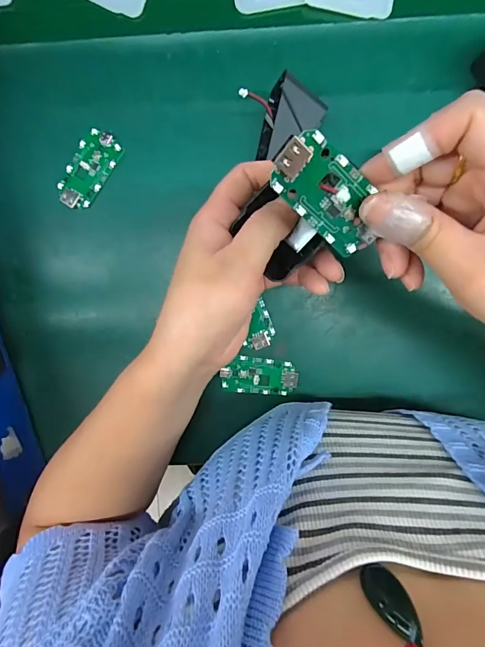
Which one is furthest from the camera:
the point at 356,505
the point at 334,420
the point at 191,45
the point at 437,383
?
the point at 437,383

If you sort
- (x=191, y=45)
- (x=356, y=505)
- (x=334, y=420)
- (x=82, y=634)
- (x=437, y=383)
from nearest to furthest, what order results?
(x=82, y=634), (x=356, y=505), (x=334, y=420), (x=191, y=45), (x=437, y=383)

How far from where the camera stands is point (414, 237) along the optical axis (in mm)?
164

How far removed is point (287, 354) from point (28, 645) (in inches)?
9.01

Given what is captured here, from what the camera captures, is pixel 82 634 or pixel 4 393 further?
pixel 4 393

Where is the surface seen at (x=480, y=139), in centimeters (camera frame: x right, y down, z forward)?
(8.9, -6.8, 13.8)

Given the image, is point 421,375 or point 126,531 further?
point 421,375

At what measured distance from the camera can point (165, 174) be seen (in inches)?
11.95

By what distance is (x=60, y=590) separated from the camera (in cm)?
19.4

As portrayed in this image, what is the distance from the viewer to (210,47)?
11.22 inches

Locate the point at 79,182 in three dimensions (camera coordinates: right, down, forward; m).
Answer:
(-0.132, -0.114, 0.298)

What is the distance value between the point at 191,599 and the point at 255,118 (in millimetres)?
312

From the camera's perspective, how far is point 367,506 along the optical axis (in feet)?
0.630

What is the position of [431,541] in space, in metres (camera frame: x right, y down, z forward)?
(0.089, 0.103, 0.174)

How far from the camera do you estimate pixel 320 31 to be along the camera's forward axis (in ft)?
0.898

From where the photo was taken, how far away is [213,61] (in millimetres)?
287

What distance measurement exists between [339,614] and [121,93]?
357mm

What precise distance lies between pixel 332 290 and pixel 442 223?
0.144 m

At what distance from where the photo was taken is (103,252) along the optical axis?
306 millimetres

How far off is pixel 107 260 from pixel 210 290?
0.530ft

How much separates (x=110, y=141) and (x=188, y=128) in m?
0.063

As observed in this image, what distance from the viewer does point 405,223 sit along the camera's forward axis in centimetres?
16.2

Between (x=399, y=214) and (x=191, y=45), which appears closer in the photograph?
(x=399, y=214)
